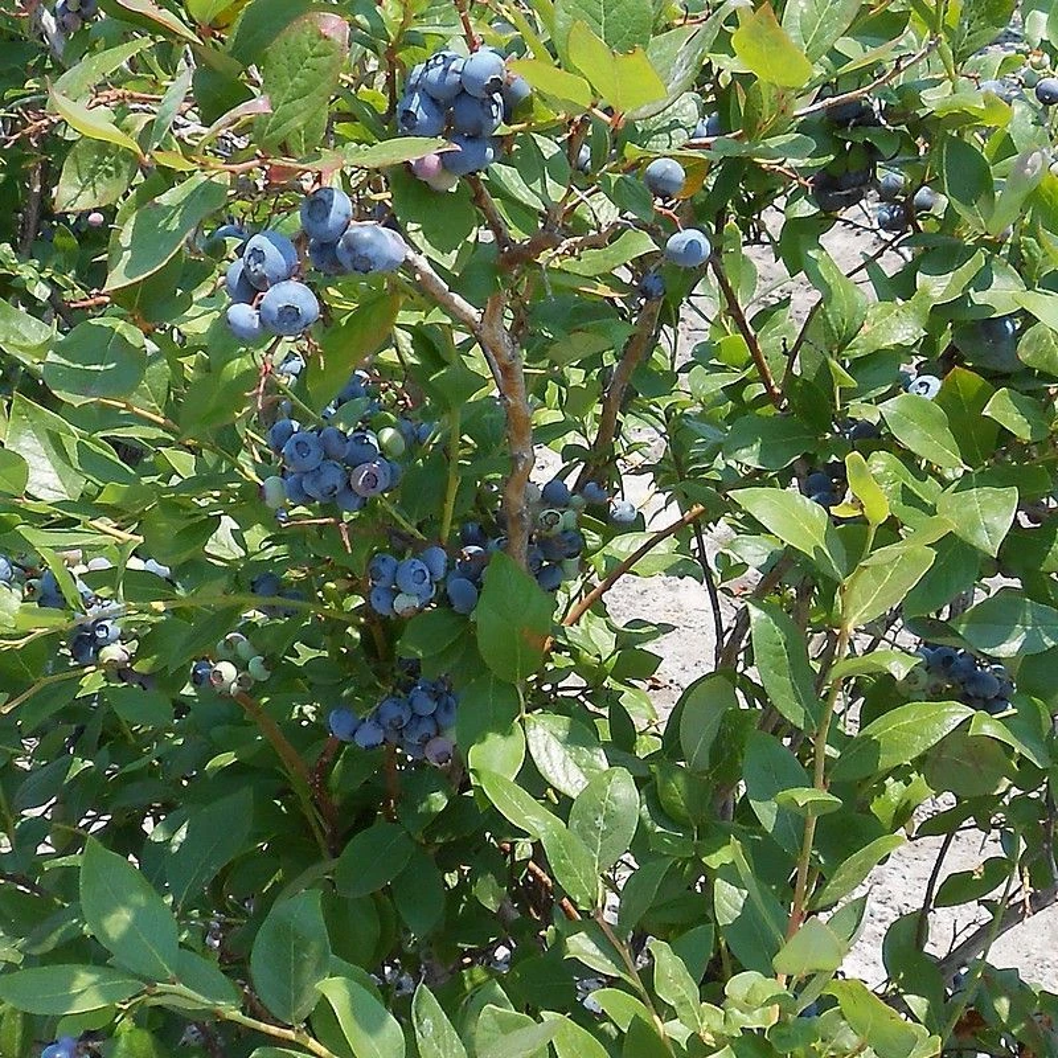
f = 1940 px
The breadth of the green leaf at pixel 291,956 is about 2 cm.
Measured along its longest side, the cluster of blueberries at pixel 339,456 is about 6 cm.
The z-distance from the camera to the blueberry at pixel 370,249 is 48 cm.
